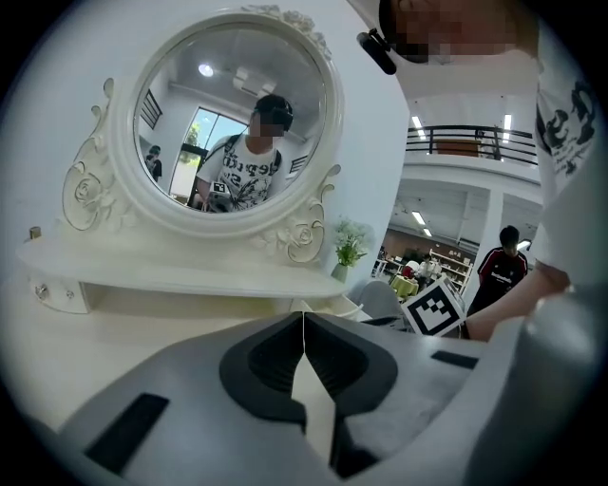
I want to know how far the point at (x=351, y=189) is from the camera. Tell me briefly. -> Somewhere near 488 mm.
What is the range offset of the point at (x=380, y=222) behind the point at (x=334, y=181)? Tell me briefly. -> 315 mm more distance.
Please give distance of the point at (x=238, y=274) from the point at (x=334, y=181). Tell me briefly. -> 373 mm
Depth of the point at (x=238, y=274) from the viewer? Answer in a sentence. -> I'd say 282 mm.
